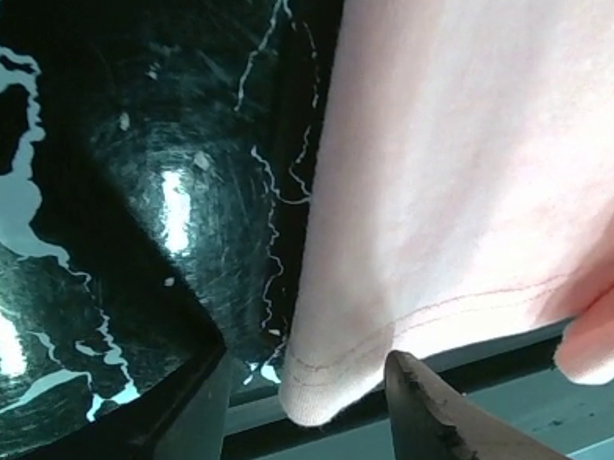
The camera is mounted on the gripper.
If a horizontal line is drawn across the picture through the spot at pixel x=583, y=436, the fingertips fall above it.
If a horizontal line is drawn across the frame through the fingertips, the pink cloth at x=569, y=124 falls above it.
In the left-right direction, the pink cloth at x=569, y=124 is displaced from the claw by 53 millimeters right.
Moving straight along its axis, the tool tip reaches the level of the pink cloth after 21 millimeters.
